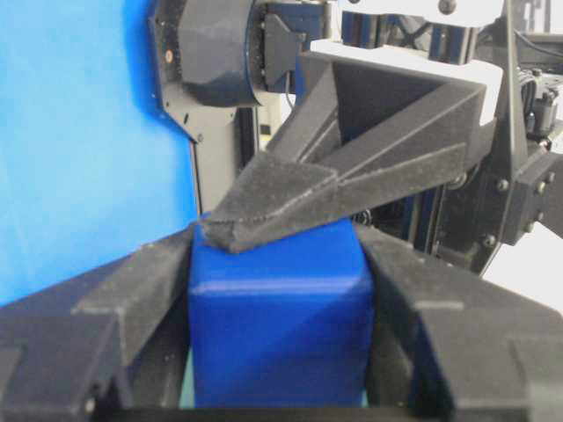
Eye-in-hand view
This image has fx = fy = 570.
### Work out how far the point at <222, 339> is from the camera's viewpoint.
Roughly 11.4 cm.

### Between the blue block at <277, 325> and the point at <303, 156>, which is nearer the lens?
The blue block at <277, 325>, it seems.

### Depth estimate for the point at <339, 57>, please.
About 17.8 cm.

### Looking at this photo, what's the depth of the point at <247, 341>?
Its depth is about 11.4 cm.

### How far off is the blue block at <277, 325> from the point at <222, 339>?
It's about 1.1 cm.

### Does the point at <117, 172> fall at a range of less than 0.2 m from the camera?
no

